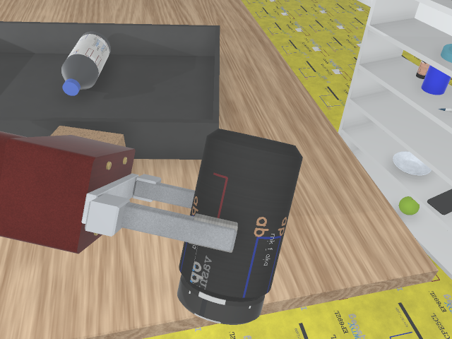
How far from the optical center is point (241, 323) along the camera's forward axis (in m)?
0.236

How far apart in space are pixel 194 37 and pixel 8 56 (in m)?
0.445

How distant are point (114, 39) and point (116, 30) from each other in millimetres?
26

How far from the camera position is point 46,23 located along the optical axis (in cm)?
89.4

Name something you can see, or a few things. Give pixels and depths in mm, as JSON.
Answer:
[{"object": "bottle", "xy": [85, 63], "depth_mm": 773}]

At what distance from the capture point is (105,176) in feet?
0.772

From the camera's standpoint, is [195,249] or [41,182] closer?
[41,182]

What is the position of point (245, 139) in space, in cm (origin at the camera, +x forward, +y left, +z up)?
(22.1, -1.1, 1.7)

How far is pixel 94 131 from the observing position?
59.1cm

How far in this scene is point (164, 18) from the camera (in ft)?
3.734

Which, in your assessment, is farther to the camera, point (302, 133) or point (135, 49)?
point (135, 49)

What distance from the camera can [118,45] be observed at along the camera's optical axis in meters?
0.929

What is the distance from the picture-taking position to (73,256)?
0.505m

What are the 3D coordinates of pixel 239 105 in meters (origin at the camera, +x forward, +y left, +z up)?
(0.788, -0.027, 0.130)

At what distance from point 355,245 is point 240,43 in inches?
26.23

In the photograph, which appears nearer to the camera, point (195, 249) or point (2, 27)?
point (195, 249)

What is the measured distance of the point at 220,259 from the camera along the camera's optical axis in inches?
8.87

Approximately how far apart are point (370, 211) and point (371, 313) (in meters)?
0.850
